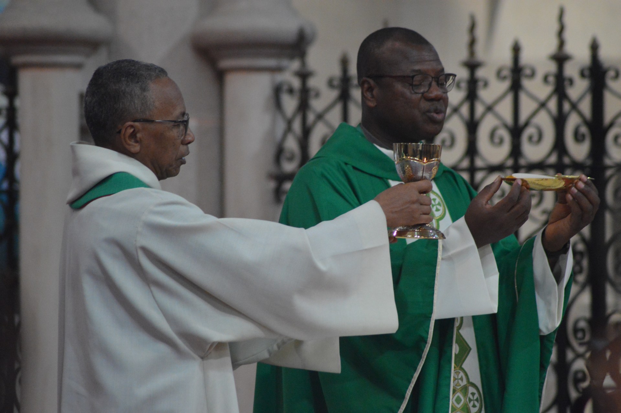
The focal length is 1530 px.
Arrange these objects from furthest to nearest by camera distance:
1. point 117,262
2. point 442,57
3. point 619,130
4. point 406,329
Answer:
point 442,57 → point 619,130 → point 406,329 → point 117,262

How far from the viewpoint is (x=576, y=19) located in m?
16.4

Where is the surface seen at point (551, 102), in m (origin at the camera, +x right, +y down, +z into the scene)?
(2.49, -1.07, 15.86)

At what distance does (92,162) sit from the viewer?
14.3 ft

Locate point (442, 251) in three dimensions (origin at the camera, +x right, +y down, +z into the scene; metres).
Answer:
(0.44, 0.15, 5.07)

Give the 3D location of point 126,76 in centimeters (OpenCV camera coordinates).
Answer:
(-53, -38, 443)

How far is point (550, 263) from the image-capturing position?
5.51 meters

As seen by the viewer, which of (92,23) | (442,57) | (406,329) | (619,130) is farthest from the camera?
(442,57)

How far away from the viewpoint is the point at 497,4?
1705cm

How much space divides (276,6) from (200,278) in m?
5.28

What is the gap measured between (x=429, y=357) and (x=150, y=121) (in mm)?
1395

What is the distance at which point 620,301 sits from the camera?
13484 mm

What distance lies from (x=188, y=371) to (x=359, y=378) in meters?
1.18

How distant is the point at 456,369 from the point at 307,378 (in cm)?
54

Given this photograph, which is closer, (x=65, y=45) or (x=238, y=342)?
(x=238, y=342)

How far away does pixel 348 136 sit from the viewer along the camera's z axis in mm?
5922

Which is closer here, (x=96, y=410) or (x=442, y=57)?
(x=96, y=410)

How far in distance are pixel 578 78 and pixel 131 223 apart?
11535 millimetres

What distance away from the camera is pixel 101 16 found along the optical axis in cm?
914

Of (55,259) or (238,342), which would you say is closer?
(238,342)

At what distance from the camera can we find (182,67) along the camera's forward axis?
9.23 metres

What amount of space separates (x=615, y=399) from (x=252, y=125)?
10.4 feet

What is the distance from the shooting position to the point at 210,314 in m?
4.17
